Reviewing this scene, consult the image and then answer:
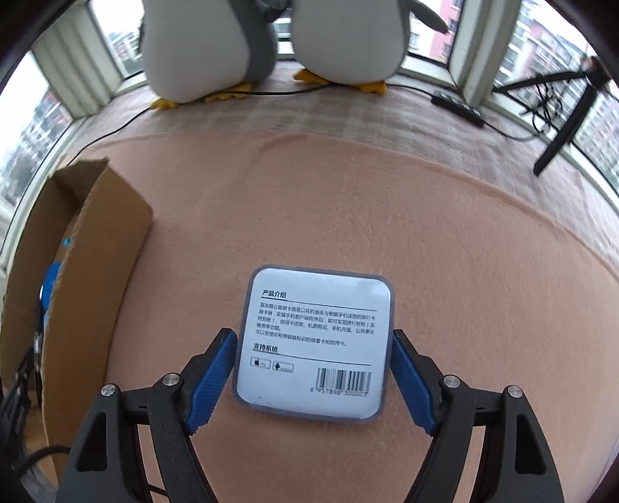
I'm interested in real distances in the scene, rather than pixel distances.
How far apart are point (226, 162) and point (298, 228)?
0.292 ft

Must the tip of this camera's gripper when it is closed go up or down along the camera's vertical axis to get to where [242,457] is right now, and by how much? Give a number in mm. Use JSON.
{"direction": "down", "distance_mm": 72}

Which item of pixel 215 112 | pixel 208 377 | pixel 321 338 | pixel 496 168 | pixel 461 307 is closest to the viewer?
pixel 208 377

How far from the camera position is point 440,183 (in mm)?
155

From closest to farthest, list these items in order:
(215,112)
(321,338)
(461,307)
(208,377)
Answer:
1. (208,377)
2. (321,338)
3. (461,307)
4. (215,112)

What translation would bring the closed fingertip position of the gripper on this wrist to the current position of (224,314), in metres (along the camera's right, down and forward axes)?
(-0.051, -0.010, 0.002)

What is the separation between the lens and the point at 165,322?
13.0 cm

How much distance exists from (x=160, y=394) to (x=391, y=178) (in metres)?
0.18

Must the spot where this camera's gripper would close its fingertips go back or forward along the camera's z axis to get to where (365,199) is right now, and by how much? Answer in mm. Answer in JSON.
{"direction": "forward", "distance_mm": 23}

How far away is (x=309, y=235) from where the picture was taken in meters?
0.14

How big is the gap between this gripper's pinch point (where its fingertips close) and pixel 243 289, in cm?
4.7

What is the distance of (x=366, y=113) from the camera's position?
0.614ft

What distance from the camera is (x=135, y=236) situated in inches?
5.33

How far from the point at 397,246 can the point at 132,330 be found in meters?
0.19

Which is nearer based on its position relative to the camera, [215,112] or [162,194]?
[162,194]

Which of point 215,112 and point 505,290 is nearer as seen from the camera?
point 505,290

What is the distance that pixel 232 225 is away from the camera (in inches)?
5.89

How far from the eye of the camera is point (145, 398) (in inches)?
2.42

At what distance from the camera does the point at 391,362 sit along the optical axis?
10.1cm

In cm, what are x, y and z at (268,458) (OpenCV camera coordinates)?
(-2.4, 10.7, 10.1)

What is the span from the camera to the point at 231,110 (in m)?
0.20

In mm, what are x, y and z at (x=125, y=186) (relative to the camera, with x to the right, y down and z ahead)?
(-121, -53, 114)

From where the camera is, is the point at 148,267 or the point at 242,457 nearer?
the point at 242,457

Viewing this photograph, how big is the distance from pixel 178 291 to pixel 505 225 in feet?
0.81

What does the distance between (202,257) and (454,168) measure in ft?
0.68

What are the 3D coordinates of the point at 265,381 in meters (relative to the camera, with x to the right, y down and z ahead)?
(-0.020, 0.049, 0.095)

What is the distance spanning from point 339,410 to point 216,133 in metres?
0.24
